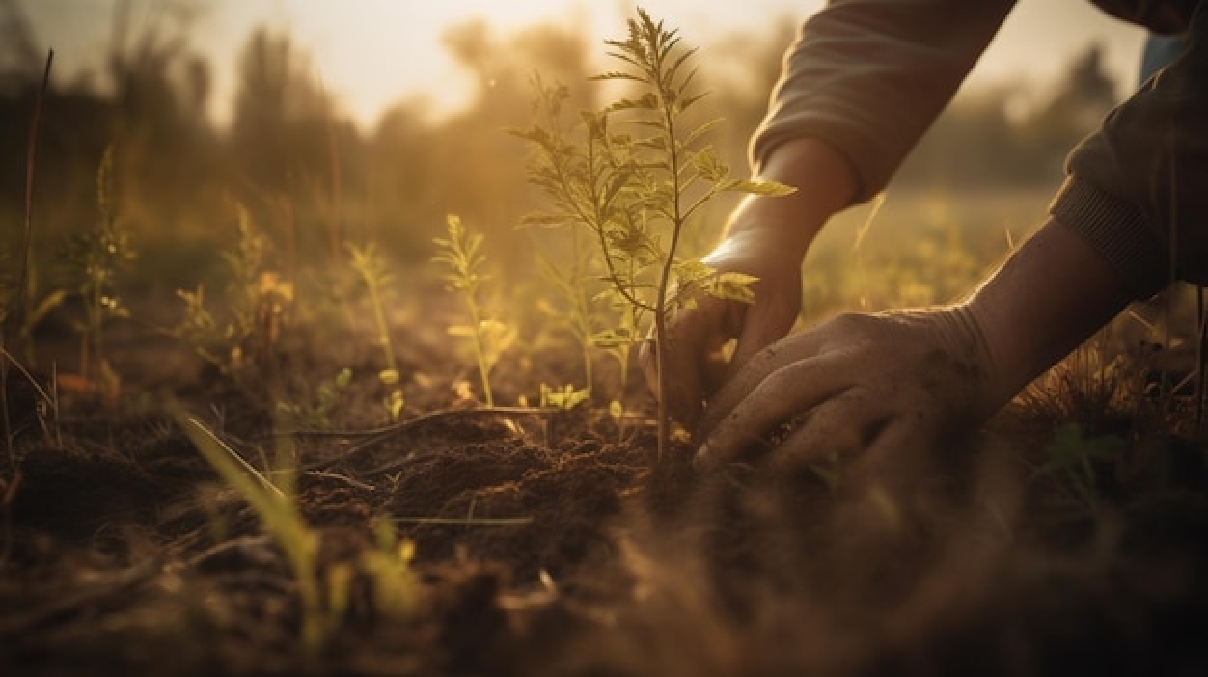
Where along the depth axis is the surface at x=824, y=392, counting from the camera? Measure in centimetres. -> It's about 50.6 cm away.
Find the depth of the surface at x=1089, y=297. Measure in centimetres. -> I'd say 53.9 cm.
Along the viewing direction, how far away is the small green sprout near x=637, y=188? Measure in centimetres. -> It's about 48.5 cm away.
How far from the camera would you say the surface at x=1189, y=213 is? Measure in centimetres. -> Estimated at 50.8 cm.
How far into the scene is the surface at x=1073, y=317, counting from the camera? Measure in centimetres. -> The depth is 54.0 cm.
